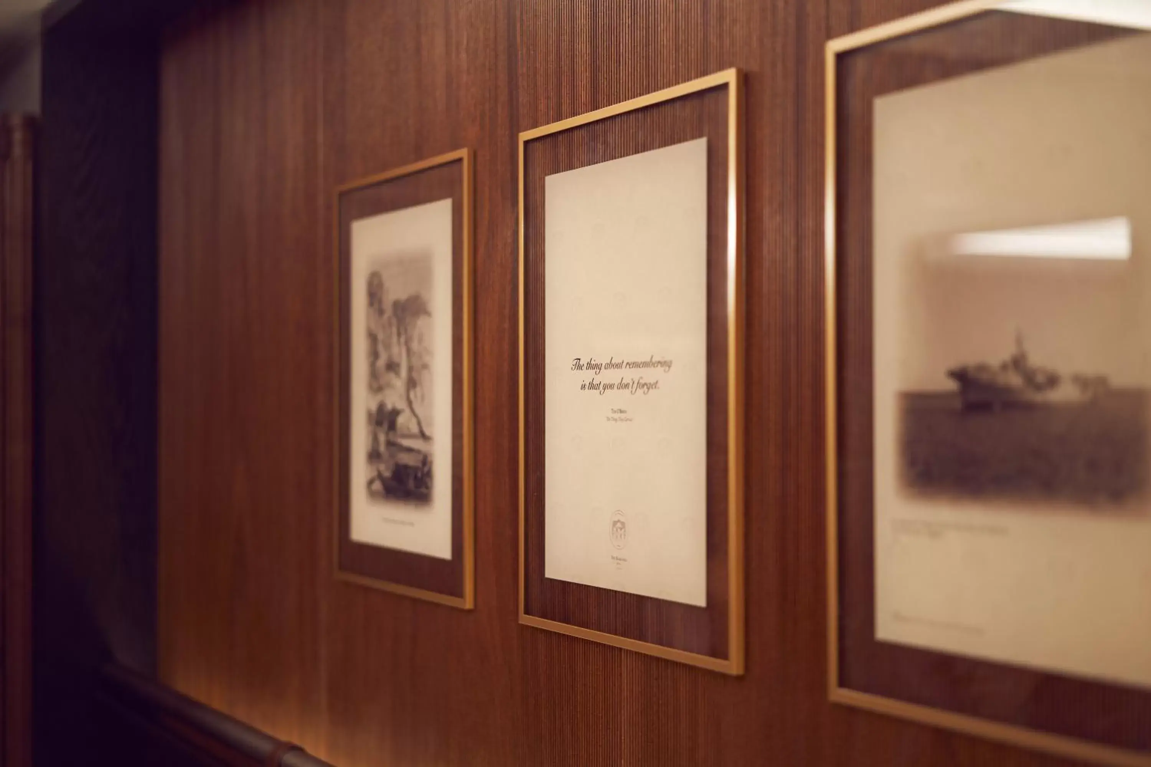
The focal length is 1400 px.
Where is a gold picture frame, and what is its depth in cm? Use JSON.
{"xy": [733, 372], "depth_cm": 136.8}
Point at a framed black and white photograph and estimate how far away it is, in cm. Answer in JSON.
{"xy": [405, 381], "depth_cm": 178.2}
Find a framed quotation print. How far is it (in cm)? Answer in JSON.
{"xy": [634, 374], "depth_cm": 147.2}
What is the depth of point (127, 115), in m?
2.402
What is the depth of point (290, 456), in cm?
201.2
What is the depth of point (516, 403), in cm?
161.8
